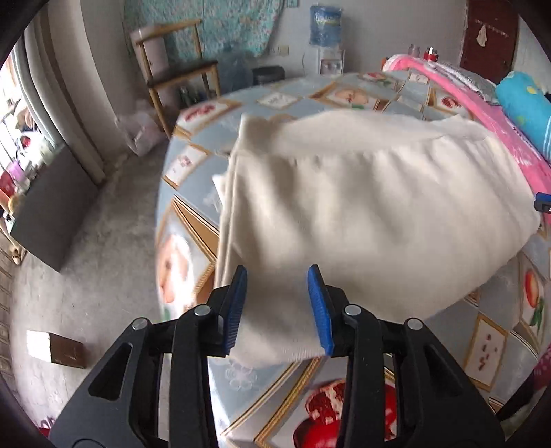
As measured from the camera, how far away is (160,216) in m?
0.236

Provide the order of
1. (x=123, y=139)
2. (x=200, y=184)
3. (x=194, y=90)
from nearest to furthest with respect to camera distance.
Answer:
(x=200, y=184)
(x=123, y=139)
(x=194, y=90)

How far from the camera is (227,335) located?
7.0 cm

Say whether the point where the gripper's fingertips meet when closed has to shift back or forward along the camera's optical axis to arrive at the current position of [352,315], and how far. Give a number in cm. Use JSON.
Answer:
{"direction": "back", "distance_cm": 5.7}

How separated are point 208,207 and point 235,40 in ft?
5.676

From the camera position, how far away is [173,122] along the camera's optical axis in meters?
1.267

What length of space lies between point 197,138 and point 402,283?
31.0 cm

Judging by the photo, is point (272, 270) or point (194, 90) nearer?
point (272, 270)

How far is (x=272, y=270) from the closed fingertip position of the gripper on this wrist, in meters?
0.004

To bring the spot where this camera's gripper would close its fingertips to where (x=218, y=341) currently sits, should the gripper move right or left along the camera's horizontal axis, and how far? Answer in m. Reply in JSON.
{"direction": "left", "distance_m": 0.020}

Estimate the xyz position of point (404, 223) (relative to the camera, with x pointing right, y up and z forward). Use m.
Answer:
(0.102, -0.003, 0.148)

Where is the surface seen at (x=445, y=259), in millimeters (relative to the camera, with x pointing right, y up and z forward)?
(131, -31, 124)

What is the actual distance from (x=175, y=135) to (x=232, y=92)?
4.566 ft

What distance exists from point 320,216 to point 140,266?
0.784 metres

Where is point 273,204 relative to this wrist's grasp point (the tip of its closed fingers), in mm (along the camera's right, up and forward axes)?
(-3, 46, 29)

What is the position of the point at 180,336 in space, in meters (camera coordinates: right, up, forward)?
(-0.034, -0.041, 0.061)

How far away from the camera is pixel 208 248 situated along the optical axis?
17.8 cm

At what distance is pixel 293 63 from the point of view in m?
1.476

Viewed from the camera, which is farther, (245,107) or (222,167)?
(245,107)

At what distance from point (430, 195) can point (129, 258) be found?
0.935 metres

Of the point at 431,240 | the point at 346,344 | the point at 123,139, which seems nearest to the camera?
the point at 346,344

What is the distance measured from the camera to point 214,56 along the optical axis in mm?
1202

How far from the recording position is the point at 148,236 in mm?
753

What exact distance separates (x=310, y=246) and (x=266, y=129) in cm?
15.2

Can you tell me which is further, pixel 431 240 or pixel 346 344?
pixel 431 240

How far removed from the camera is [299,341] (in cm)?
10.6

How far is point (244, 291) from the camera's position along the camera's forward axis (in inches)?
4.15
